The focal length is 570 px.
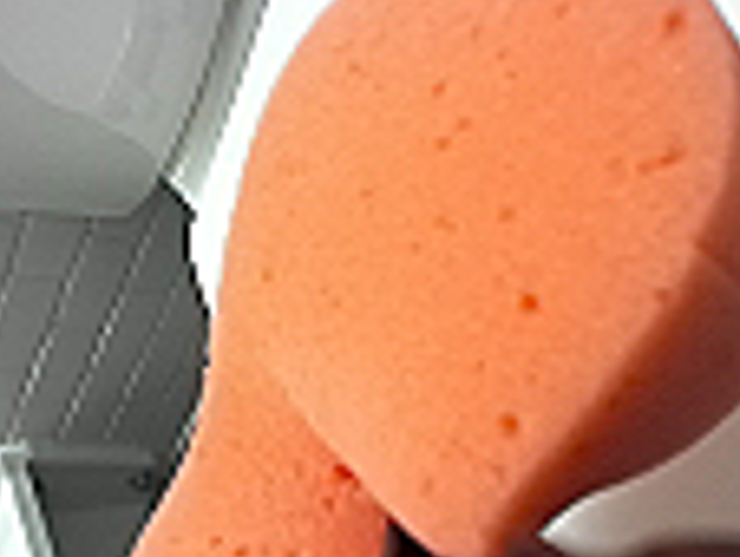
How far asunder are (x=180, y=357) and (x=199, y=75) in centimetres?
56.6

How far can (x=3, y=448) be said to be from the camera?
0.88 m

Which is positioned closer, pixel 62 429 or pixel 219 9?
pixel 219 9

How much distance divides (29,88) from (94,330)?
0.47m

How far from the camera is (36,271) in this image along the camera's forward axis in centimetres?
77.0

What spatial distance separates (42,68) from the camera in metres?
0.48

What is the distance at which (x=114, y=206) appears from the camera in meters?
0.60

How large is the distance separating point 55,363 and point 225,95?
1.824 ft

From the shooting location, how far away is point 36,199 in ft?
1.80

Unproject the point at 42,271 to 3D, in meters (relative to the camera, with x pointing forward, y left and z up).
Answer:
(0.774, 0.453, 0.009)

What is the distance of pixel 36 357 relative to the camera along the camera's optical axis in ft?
2.74

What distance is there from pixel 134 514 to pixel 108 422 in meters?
0.20

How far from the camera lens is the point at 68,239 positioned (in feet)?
2.53

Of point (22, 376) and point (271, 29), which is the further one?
point (22, 376)

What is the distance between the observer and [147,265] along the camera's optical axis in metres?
0.85

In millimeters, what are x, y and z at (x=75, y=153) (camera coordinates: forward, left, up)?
(531, 280, 118)

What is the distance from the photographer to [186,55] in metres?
0.54

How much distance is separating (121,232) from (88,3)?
385 millimetres

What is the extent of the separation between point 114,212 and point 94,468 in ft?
1.88

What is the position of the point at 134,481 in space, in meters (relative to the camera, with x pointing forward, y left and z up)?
(1.036, 0.433, -0.373)
